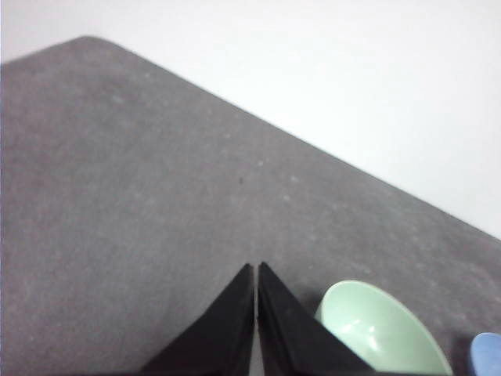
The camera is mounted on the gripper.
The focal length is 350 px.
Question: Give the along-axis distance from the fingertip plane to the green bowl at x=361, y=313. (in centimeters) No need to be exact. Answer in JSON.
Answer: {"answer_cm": 19}

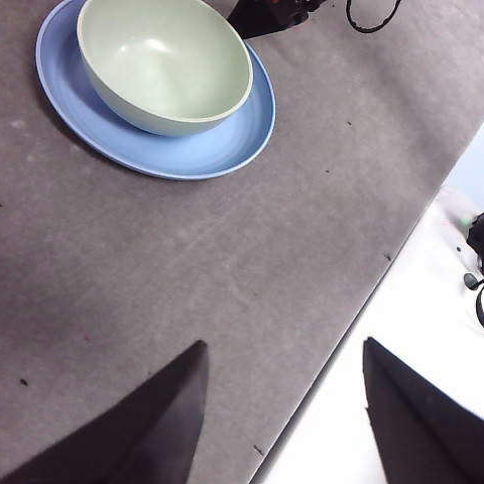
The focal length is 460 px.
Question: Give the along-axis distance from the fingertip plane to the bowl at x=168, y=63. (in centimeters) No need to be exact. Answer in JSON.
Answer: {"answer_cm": 36}

